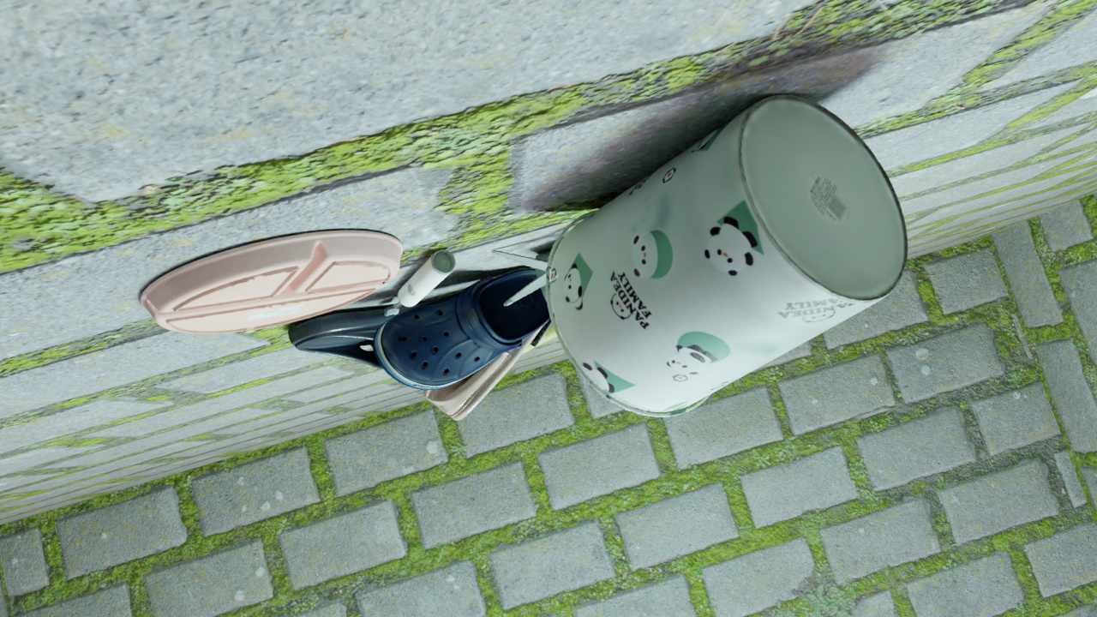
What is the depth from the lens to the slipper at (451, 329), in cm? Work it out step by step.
Edges: (380, 365), (545, 300)
Real span across the view: about 21.7 cm
Apparent span = sqrt((545 - 380)^2 + (365 - 300)^2) = 177 px
Focal length: about 790 px
Depth = focal length * real span / apparent span = 790 * 21.7 / 177 = 96.9 cm
